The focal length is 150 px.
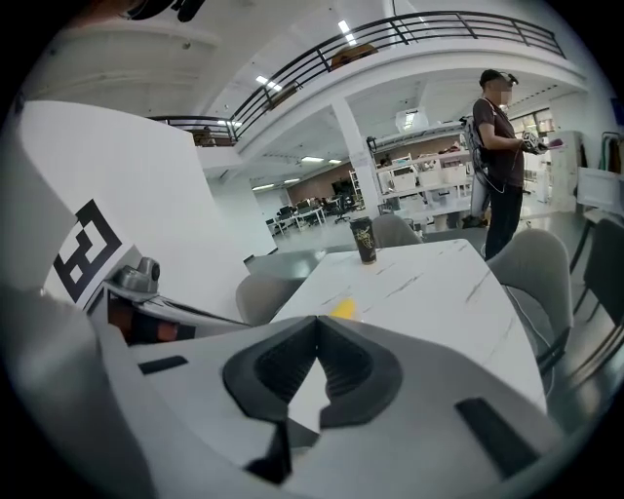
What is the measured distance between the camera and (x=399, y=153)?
14.471 feet

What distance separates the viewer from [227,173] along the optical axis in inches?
136.02

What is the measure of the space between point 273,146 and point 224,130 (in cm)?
152.0

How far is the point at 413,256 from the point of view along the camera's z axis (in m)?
0.520

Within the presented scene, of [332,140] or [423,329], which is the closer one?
[423,329]

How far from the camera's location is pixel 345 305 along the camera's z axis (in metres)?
0.386

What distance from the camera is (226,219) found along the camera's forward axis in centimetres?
384.1

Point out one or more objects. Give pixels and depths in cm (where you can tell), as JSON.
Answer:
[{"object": "person", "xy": [499, 145]}, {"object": "cob", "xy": [342, 310], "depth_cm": 37.0}]

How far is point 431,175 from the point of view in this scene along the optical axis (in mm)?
1646

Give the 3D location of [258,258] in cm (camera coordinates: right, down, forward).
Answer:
(-162.3, 33.3, 410.1)

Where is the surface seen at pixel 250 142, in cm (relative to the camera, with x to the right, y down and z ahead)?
(-137.4, -221.7, 259.2)

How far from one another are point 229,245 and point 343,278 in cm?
104.0

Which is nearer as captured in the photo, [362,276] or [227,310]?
[362,276]

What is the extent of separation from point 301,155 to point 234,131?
220.3 centimetres

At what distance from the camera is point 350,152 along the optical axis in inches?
76.32

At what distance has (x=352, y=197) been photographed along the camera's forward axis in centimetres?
557.0

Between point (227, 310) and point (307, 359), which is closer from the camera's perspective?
point (307, 359)

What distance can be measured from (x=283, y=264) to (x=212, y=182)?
3.186 meters
